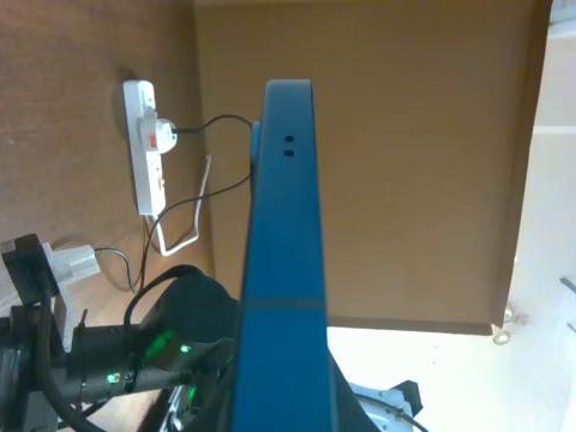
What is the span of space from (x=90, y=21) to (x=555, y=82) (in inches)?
102.82

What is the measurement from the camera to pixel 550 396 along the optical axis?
2.85 meters

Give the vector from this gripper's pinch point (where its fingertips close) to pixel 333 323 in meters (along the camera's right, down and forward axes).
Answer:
(0.124, 0.264, 0.984)

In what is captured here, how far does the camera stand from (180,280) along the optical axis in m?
0.29

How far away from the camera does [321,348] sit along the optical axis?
6.4 centimetres

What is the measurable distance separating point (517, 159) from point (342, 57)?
473mm

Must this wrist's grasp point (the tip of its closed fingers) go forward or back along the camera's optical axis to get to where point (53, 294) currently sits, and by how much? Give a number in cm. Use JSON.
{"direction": "forward", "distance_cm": 17.7}

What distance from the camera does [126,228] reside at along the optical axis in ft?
1.90

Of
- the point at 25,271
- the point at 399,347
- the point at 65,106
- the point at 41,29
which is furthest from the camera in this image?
the point at 399,347

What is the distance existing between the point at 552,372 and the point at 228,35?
3.23m

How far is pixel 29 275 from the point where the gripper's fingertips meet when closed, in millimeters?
244

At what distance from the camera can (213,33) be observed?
91.2 centimetres

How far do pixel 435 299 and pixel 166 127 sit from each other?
2.651 ft

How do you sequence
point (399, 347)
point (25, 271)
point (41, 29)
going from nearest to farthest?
point (25, 271) → point (41, 29) → point (399, 347)

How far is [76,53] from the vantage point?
46.0 centimetres

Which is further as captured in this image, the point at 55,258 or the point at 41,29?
the point at 41,29

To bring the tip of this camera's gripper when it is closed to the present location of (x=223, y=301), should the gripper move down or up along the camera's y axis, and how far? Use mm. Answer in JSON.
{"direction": "down", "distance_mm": 32}

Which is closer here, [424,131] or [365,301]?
[424,131]

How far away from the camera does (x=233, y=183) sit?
3.346ft

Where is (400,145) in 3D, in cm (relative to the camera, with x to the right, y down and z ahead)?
(26.7, -16.7, 92.2)

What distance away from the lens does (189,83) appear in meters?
0.86

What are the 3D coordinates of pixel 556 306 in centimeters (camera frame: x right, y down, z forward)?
(188.5, 63.7, 267.8)

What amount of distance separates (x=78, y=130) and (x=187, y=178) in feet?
1.28

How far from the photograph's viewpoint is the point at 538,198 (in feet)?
8.18

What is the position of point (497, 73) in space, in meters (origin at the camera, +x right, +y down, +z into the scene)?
(0.467, -0.317, 0.854)

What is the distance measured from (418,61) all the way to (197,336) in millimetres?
812

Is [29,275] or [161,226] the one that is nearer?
[29,275]
